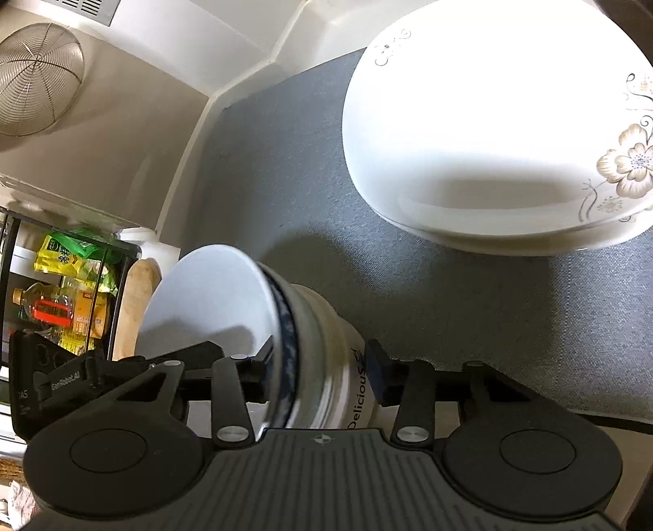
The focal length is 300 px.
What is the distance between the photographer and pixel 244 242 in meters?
0.30

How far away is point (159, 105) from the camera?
32.7 centimetres

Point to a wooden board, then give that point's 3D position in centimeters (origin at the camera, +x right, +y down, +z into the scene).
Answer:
(135, 302), at (-34.3, 5.4, 46.9)

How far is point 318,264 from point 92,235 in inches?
21.89

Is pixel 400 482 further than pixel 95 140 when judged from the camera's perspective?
No

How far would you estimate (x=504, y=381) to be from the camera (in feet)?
0.24

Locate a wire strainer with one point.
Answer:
[36,77]

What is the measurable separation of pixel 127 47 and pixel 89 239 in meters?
0.39

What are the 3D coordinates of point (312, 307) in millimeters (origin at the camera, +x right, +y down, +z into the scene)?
(-5, 15, 127)

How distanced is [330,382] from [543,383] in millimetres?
103

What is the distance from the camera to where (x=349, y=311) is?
19.6 cm

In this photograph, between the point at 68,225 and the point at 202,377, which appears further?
the point at 68,225

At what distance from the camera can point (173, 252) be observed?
421mm

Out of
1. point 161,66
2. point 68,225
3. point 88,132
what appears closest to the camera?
point 88,132

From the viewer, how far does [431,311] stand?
160 millimetres

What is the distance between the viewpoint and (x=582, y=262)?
0.11 meters

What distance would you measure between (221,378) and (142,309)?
1.462 ft

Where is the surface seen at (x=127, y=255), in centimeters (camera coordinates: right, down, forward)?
(-43.1, -3.9, 56.0)

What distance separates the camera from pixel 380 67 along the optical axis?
0.604 ft
